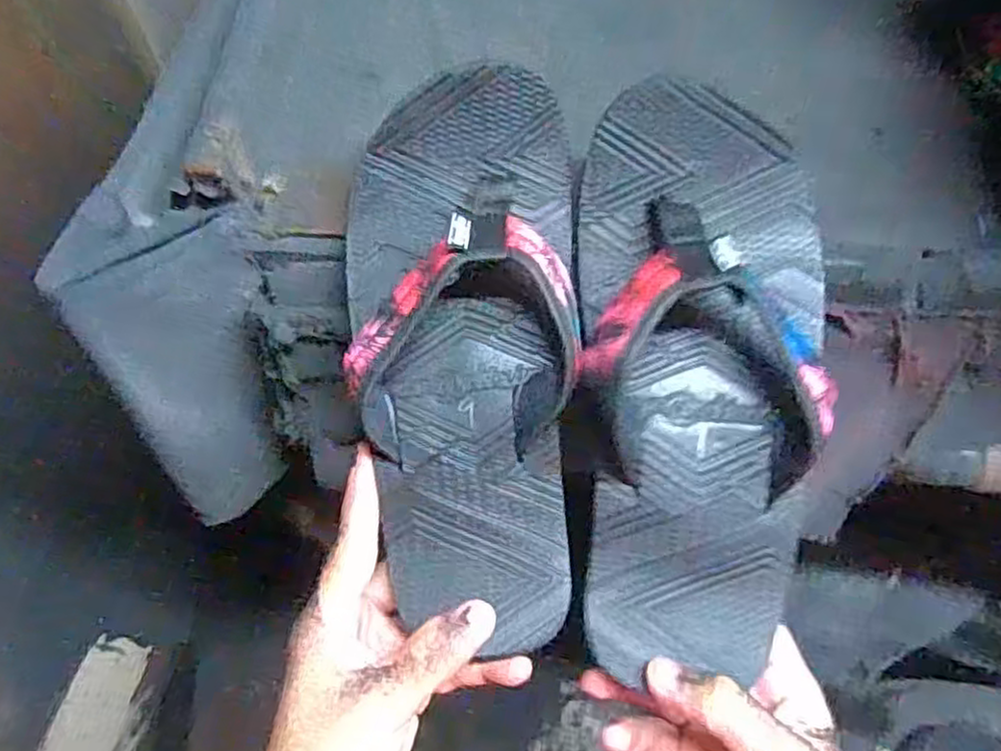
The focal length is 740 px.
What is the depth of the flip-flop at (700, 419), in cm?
32.1
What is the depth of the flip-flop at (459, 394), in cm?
34.0
